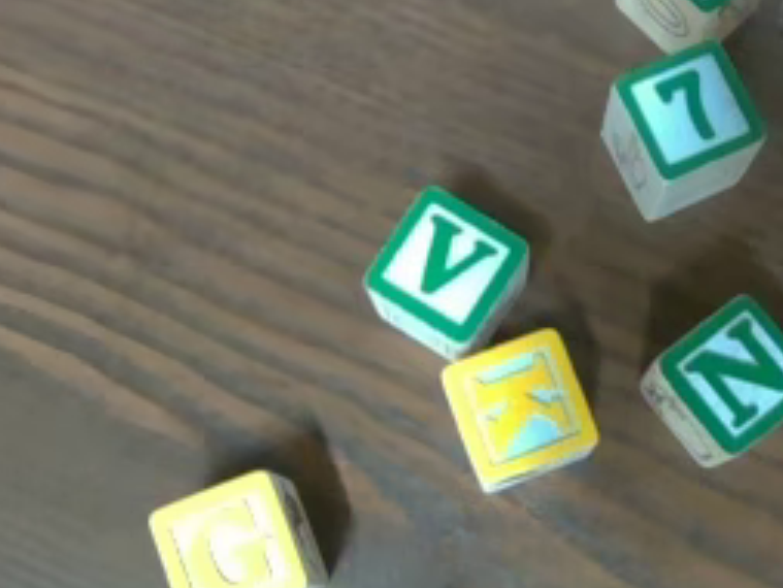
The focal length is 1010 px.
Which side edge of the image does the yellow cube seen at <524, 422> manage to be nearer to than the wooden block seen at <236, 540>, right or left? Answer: right
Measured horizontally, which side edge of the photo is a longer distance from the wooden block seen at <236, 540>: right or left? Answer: right
